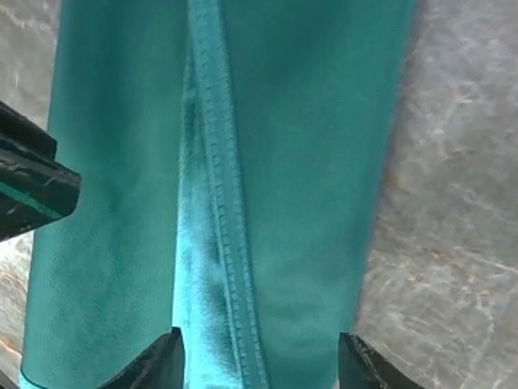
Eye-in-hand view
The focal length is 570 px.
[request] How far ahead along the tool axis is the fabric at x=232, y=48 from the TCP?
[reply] In the gripper's forward direction, the gap from the tips to the fabric at x=232, y=48 measures 0.062 m.
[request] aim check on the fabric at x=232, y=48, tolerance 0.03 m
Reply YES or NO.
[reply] NO
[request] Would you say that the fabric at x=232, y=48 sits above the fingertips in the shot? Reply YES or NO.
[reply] YES.
